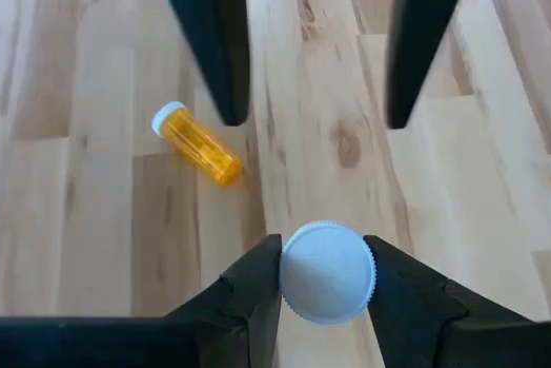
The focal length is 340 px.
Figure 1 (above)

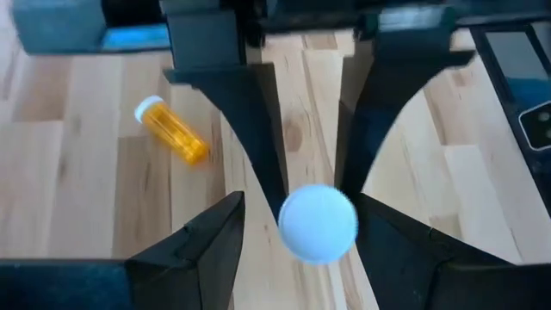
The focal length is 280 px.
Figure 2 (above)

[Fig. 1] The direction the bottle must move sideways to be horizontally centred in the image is right.
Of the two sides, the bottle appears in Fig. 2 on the left.
